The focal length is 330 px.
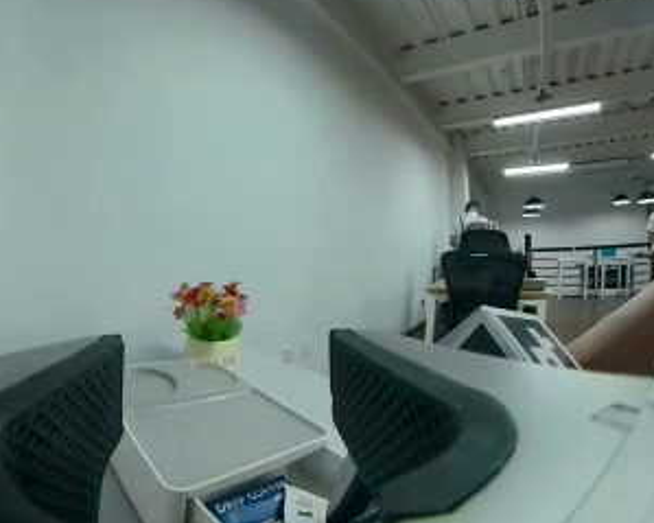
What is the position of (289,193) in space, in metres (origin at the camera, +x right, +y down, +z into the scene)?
(-0.185, -0.349, 1.716)

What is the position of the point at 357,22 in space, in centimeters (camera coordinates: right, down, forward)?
(35.5, -178.9, 219.8)

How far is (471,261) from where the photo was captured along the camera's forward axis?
202.1cm

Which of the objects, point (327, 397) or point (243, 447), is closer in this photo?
point (243, 447)

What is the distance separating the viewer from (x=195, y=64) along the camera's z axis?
1.110 m

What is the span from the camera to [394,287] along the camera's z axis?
3081 mm

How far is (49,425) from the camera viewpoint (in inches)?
2.45

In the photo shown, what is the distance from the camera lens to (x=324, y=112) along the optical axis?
195.6 centimetres

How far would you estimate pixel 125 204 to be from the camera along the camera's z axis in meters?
0.958

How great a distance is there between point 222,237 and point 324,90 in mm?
1227

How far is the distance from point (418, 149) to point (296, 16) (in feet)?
7.343

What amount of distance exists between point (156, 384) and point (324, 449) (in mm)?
231

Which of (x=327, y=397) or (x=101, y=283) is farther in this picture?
(x=101, y=283)

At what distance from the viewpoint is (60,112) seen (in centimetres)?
70.1

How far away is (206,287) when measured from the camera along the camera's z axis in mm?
693

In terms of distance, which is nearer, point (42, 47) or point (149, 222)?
point (42, 47)

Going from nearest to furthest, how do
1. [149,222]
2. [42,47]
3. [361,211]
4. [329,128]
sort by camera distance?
[42,47]
[149,222]
[329,128]
[361,211]

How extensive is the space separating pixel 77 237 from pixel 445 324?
82.47 inches

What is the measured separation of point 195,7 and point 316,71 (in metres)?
0.943

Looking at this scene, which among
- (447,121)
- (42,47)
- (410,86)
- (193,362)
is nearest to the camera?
(193,362)

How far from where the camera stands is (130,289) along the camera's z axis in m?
1.019

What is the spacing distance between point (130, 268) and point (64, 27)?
0.870 metres

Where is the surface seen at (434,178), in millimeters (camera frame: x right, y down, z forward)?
(1328, -948, 4078)
